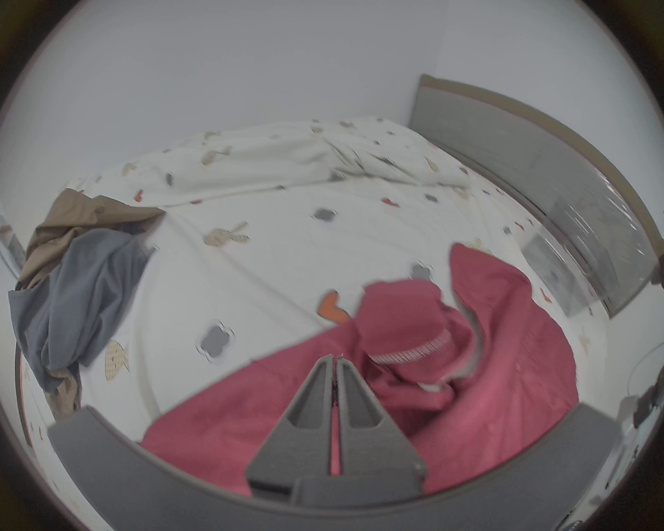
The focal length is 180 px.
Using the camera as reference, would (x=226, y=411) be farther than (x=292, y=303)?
No

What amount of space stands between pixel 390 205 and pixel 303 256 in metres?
0.223

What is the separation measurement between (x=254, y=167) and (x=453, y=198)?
522mm

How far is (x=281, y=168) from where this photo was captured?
379 mm

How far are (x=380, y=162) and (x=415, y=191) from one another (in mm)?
115

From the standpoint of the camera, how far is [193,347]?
162mm

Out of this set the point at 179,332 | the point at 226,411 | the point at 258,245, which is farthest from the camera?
the point at 258,245

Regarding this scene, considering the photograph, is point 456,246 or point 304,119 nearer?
point 456,246

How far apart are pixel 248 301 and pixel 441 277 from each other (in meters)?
0.270

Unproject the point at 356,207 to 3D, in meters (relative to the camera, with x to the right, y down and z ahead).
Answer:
(0.050, -0.116, 0.344)

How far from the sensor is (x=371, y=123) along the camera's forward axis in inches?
27.77

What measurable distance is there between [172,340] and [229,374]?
0.090m

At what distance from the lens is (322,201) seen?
0.354 meters

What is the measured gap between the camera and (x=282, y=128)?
57.5 centimetres

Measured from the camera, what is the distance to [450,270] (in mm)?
249

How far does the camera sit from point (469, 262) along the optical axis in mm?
248

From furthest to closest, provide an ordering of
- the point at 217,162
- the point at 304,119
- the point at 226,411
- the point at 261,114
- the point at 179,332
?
the point at 304,119
the point at 261,114
the point at 217,162
the point at 179,332
the point at 226,411

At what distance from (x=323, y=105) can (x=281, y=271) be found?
89.1 centimetres

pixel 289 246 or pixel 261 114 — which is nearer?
pixel 289 246

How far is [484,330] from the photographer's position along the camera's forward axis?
17.2 centimetres

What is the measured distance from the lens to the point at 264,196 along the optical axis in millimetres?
360

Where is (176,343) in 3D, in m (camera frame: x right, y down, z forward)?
(-0.182, 0.091, 0.159)

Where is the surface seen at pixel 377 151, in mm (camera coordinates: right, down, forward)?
(119, -295, 408)
